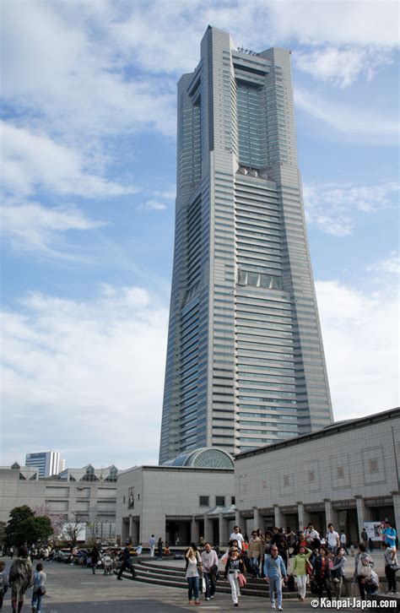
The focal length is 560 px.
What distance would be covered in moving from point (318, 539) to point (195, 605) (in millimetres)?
6169

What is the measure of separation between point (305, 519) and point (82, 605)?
4076 cm

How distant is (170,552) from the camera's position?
5469 cm

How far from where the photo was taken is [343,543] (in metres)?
33.5

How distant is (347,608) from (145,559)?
30.9m

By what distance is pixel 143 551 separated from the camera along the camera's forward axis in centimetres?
6178

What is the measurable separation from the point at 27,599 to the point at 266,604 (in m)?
10.8

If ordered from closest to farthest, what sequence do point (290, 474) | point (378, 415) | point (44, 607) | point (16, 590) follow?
point (16, 590) → point (44, 607) → point (378, 415) → point (290, 474)

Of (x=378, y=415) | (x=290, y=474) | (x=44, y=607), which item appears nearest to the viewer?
(x=44, y=607)

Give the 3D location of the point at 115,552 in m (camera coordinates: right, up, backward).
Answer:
(-7.24, -21.01, -47.72)

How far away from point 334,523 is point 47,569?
2608cm

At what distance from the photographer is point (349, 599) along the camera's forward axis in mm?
19516

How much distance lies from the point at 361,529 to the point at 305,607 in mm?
32425

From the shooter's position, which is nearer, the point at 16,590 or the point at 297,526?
the point at 16,590

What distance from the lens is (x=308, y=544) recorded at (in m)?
23.1

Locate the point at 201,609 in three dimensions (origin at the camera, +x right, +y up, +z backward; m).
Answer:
(0.04, -10.15, -18.75)

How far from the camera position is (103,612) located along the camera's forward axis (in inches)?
720

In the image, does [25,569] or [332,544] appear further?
[332,544]

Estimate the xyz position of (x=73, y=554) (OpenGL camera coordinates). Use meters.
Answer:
(-12.52, -24.57, -55.44)

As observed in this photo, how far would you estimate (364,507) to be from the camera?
159 feet

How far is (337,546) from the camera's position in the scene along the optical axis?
2202cm

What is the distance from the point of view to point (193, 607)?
19.2 m

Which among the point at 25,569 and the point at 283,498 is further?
the point at 283,498
